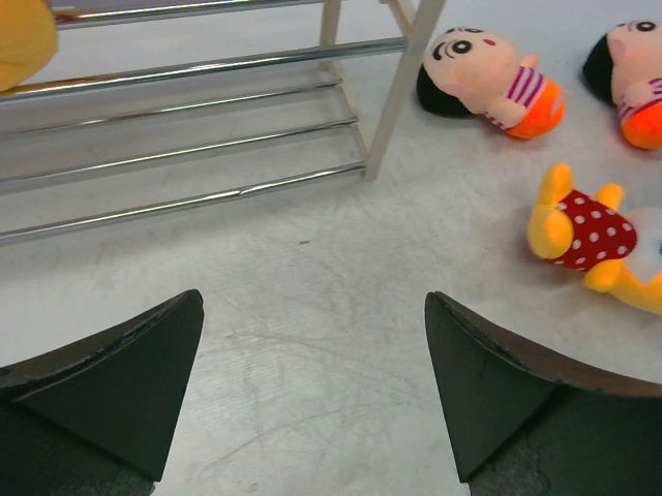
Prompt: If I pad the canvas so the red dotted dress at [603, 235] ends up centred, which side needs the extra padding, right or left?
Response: Right

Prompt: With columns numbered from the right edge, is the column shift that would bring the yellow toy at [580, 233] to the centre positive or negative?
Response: Positive

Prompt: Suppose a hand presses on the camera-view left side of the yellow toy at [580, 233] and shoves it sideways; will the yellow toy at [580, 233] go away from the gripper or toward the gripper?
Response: Away from the gripper

